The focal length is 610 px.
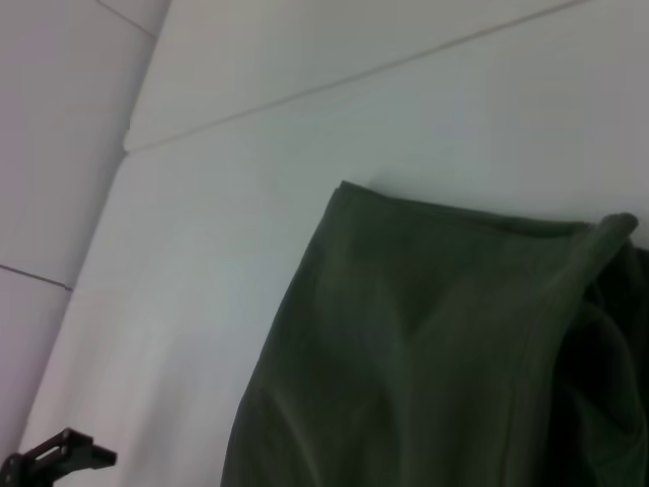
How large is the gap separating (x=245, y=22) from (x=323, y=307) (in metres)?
0.42

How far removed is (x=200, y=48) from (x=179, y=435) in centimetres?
48.2

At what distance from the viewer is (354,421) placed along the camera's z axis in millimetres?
352

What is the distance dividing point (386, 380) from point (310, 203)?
0.19m

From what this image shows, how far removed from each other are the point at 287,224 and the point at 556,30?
243 mm

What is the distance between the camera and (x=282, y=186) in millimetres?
528

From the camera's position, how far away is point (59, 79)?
0.83m

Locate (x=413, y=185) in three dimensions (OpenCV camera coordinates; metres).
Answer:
(0.056, -0.040, 0.413)

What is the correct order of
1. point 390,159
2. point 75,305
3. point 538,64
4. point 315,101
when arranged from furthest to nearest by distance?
point 75,305 > point 315,101 > point 390,159 > point 538,64

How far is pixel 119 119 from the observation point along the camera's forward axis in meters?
0.89

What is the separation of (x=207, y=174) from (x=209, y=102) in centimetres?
10.3

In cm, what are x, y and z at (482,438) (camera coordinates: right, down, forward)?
(6.4, 8.1, 25.9)

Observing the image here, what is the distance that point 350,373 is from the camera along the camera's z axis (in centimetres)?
37.4

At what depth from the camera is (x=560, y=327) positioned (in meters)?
0.24

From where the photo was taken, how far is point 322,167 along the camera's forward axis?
1.624ft

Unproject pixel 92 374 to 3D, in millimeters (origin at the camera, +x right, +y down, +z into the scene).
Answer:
(-256, 141, 669)

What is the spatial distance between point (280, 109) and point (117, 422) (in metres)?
0.34

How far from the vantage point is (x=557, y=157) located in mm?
339

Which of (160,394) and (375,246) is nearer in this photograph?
(375,246)

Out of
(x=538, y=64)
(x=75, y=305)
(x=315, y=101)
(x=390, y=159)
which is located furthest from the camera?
(x=75, y=305)

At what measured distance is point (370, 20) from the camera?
51.8 centimetres

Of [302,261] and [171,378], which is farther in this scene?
[171,378]

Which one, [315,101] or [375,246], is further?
[315,101]
